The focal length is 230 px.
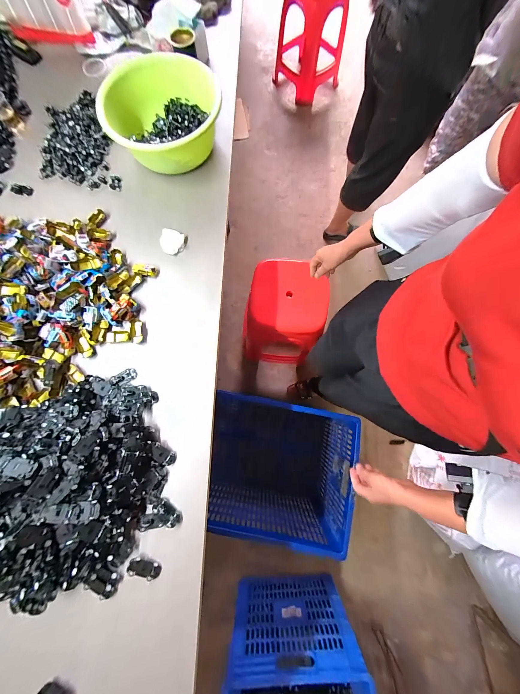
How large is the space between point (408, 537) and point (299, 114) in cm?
273.2

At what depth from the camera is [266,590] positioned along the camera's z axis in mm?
1041

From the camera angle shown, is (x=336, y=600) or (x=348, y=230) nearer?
(x=336, y=600)

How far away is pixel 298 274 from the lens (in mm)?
868

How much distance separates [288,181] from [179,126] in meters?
1.045

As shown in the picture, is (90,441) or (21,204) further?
(21,204)

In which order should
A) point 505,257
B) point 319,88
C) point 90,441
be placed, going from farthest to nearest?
point 319,88 → point 90,441 → point 505,257

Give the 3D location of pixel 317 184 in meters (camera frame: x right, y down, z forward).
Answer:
(0.385, -1.084, 1.519)

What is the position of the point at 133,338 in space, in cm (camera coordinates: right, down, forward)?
(-32.3, -2.1, 57.9)

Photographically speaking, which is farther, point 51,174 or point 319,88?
point 319,88

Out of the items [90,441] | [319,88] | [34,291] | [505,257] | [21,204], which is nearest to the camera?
[505,257]

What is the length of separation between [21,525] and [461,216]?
0.902 metres

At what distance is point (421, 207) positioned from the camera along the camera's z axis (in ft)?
1.181

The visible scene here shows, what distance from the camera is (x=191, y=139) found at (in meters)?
0.569

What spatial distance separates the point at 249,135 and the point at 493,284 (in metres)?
2.011

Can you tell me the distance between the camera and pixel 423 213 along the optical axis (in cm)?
37.1

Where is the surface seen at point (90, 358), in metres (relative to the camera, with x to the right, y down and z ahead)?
(-0.429, 0.028, 0.576)

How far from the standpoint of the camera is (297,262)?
34.23 inches

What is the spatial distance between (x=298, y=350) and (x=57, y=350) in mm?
874

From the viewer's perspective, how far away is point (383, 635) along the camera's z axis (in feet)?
3.296

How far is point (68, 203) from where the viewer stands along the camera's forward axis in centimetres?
67.3

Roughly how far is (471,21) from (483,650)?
2.279 metres

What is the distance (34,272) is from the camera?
58.7 cm
